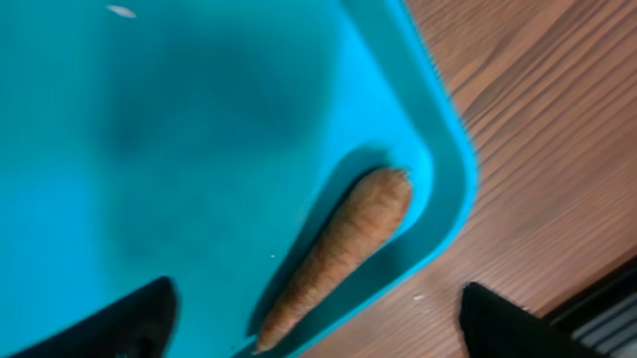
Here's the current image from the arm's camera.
(1) Move the end effector until it points at the teal tray at x=202, y=113 — how far in each direction, sideways and vertical, in centimeters? A rough figure will do.
Solution: Left 5 centimetres and up 4 centimetres
(2) How far must the jaws travel forward to reach the level of the teal tray at x=202, y=113, in centimeters? A rough figure will do.
Solution: 6 centimetres
